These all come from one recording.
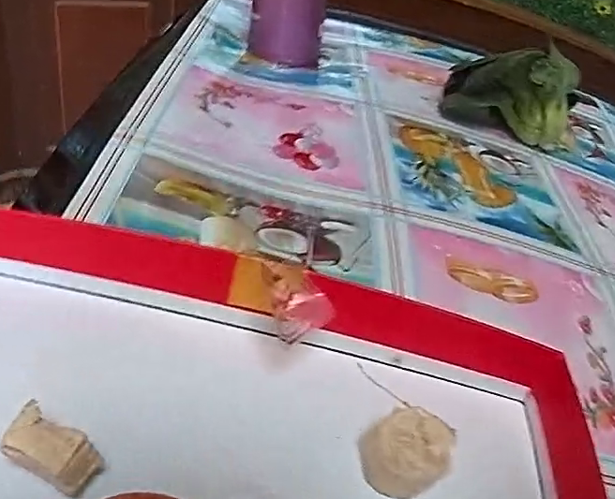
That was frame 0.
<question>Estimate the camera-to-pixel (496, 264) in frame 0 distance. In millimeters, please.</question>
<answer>roughly 304 mm</answer>
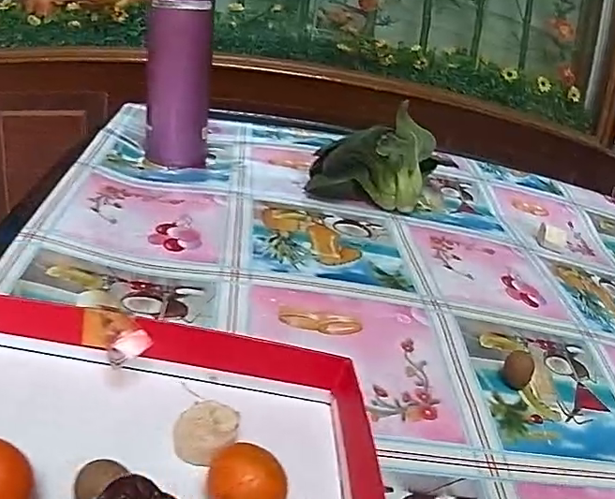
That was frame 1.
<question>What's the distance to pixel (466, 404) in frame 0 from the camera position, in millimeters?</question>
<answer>roughly 213 mm</answer>
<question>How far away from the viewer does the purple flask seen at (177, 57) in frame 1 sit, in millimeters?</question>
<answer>roughly 520 mm</answer>
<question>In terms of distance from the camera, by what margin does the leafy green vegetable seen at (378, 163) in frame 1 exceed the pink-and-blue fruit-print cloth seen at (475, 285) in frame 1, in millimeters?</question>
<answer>roughly 76 mm</answer>
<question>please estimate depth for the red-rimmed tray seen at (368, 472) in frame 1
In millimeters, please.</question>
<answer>roughly 229 mm</answer>
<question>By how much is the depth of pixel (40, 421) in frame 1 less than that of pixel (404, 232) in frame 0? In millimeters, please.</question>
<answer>79 mm</answer>
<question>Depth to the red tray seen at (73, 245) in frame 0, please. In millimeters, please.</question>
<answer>roughly 191 mm</answer>
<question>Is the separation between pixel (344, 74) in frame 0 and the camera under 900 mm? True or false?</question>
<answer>true</answer>
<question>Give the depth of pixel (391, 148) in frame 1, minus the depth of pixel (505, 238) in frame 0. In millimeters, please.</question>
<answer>194 mm</answer>
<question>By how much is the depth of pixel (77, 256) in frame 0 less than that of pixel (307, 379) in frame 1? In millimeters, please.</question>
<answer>93 mm</answer>
